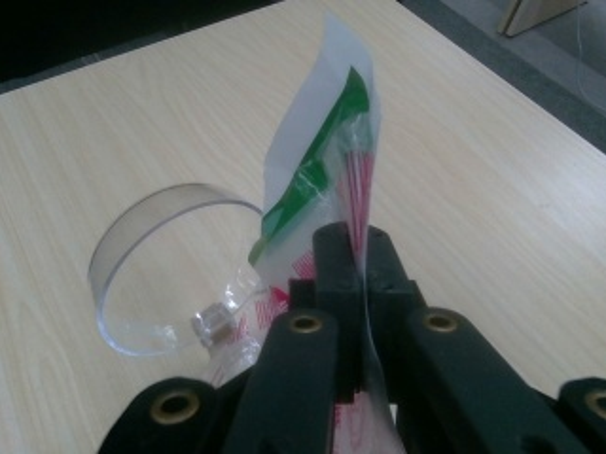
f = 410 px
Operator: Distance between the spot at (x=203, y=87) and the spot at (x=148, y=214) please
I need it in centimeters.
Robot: roughly 33.3 centimeters
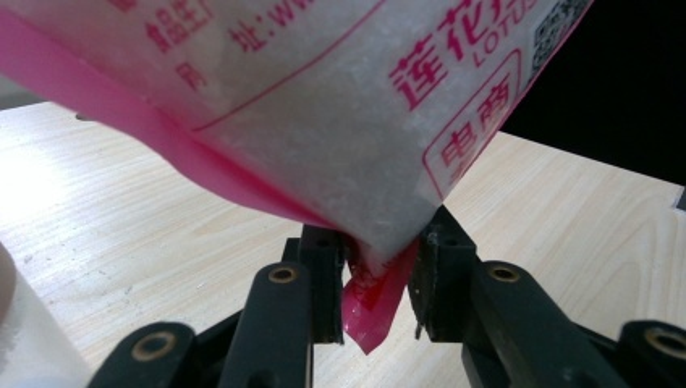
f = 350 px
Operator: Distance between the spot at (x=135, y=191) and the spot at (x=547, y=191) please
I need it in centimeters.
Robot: roughly 28.5 centimeters
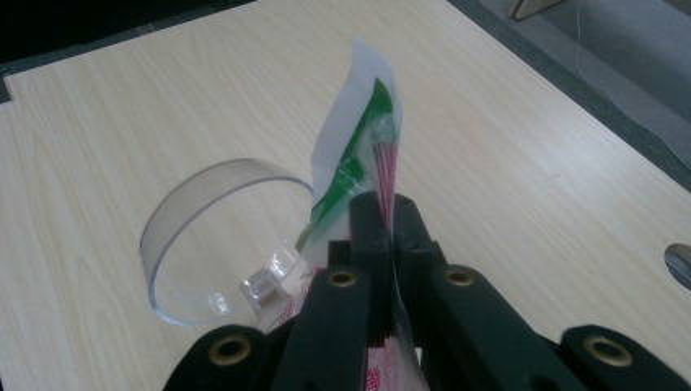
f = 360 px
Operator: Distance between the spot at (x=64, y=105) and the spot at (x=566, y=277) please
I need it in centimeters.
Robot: roughly 51.2 centimeters
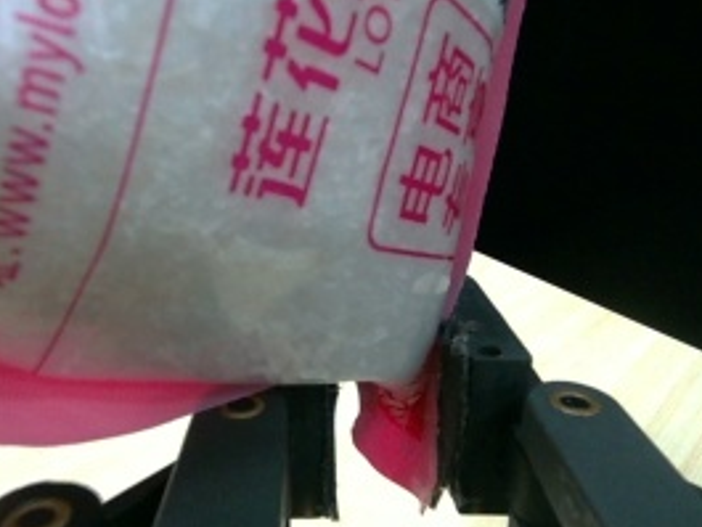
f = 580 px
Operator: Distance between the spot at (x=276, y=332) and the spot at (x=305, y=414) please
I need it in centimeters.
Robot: roughly 1.5 centimeters
